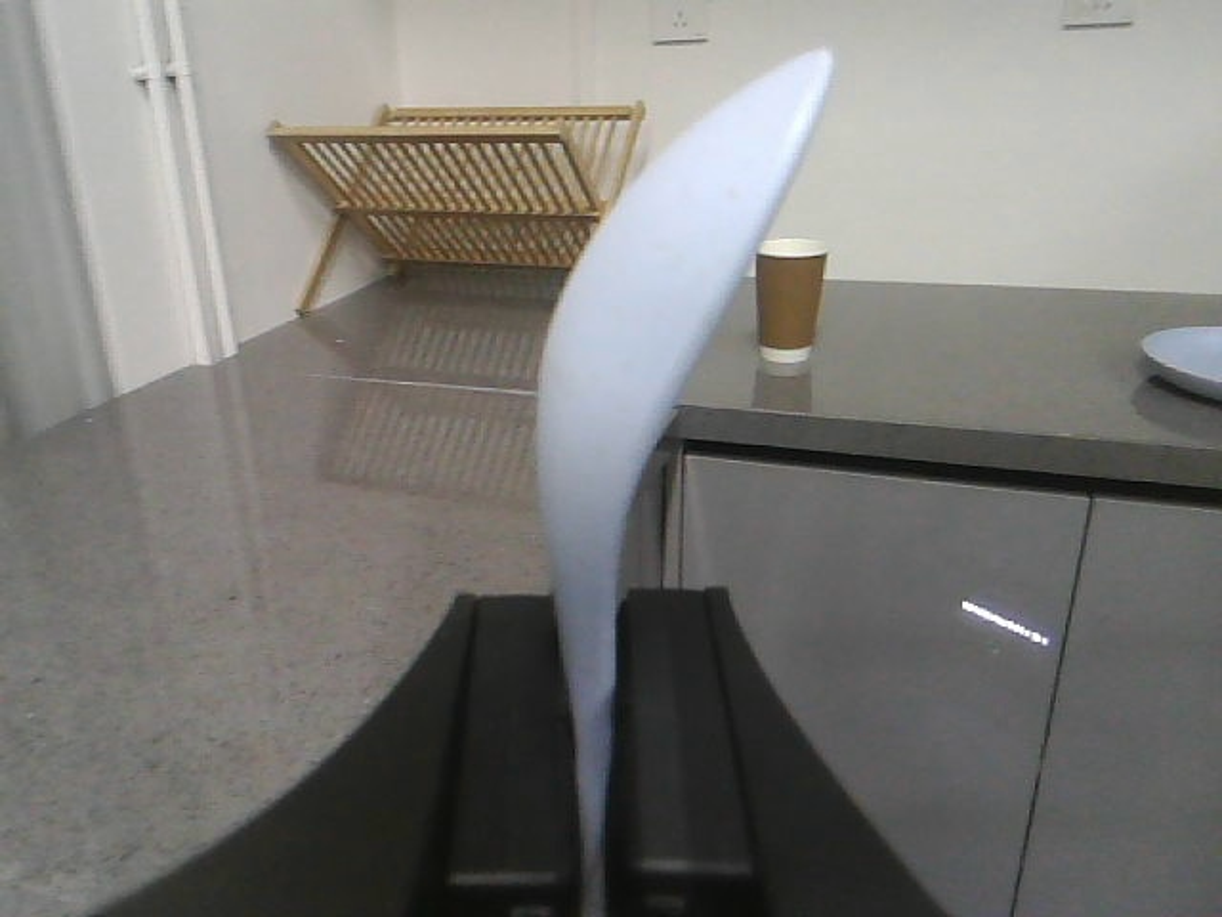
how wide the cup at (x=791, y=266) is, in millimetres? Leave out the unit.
72
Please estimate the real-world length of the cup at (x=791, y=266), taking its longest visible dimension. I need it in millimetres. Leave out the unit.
150
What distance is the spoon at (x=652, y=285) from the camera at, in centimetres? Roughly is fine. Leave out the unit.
10
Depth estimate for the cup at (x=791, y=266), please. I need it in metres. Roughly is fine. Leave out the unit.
1.08
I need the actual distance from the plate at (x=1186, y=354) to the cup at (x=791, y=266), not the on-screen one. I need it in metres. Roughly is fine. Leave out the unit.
0.45
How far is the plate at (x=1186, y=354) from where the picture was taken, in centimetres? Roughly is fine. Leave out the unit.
107
